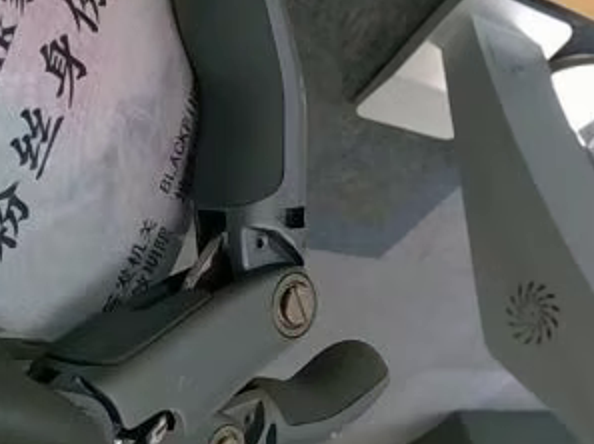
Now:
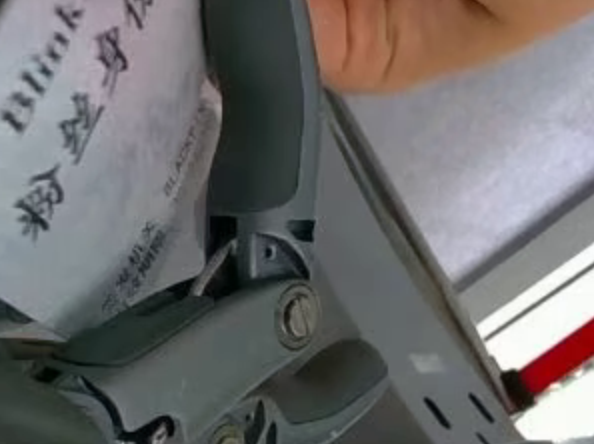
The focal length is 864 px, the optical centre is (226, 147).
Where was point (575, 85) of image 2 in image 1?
out of view
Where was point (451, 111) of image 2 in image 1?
out of view
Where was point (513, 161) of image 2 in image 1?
out of view
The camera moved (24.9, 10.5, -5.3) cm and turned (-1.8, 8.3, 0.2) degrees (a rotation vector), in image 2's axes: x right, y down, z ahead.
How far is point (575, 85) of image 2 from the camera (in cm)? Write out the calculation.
Same point in image 1: out of view, so can't triangulate
Estimated depth ≈ 264.4 cm
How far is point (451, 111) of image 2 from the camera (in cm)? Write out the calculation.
Same point in image 1: out of view, so can't triangulate
Estimated depth ≈ 250.6 cm
